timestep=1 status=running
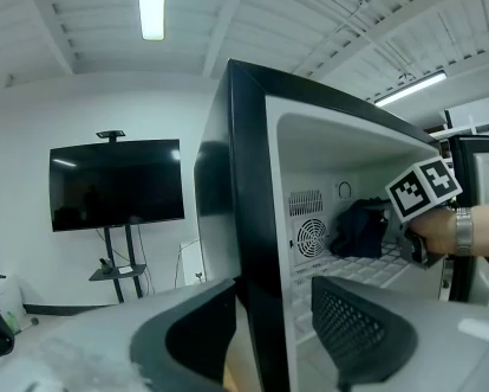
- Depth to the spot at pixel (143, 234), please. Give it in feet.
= 5.6
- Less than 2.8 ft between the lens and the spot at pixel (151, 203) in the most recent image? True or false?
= false
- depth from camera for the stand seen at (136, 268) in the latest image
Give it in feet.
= 4.7
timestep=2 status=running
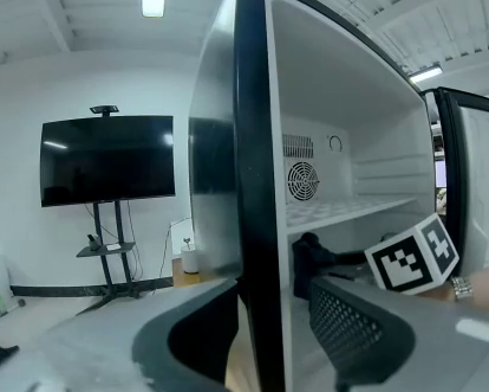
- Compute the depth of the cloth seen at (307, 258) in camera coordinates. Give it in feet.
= 0.9
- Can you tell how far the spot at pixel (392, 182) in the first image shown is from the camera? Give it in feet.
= 0.7
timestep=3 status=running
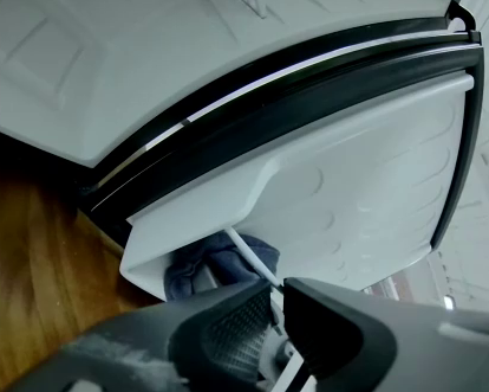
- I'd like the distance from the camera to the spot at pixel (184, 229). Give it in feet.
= 0.4
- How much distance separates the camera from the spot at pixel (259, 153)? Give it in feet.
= 0.4
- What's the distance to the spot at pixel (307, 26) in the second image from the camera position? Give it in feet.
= 0.4
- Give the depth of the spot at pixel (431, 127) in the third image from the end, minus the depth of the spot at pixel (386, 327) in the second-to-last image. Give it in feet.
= 7.7
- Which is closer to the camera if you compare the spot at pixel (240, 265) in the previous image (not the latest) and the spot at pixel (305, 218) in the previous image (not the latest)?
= spot at pixel (240, 265) in the previous image (not the latest)
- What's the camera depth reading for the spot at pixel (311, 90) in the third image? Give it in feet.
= 0.3
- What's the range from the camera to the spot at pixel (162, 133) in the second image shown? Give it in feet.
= 4.8
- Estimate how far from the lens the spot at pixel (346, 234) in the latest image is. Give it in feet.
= 0.7
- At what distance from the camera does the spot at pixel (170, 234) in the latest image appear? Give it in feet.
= 0.4
